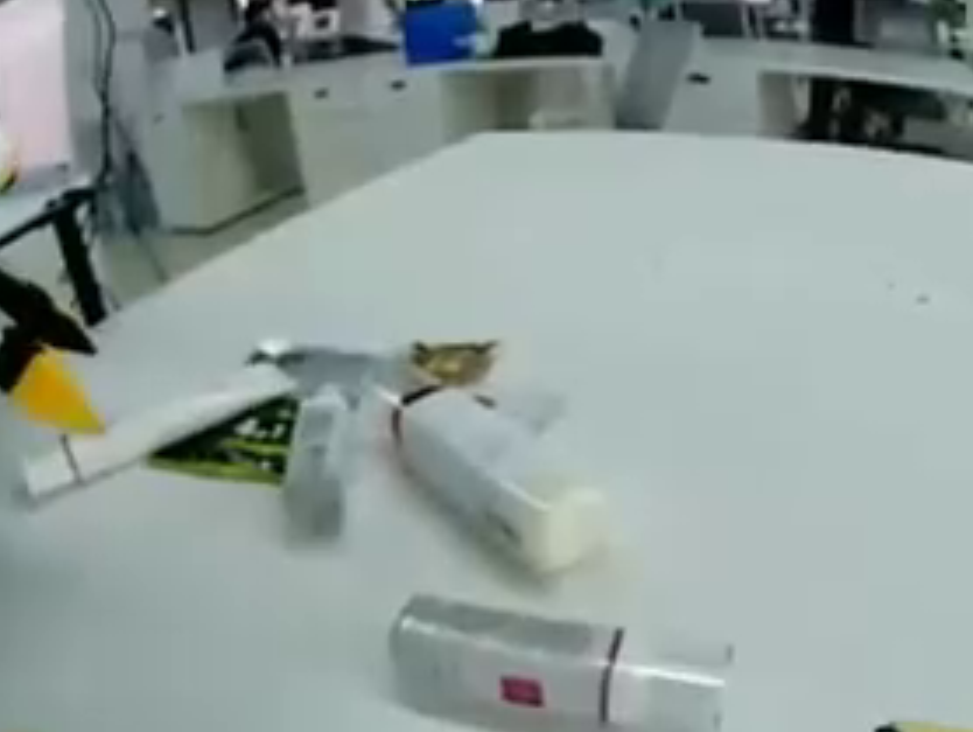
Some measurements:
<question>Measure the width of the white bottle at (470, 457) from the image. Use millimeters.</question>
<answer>50 mm</answer>
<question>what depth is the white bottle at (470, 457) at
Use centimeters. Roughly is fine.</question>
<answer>34 cm</answer>
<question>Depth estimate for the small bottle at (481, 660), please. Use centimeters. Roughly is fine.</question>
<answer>25 cm</answer>
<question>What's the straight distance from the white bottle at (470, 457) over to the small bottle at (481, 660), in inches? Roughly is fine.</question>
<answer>4 in</answer>
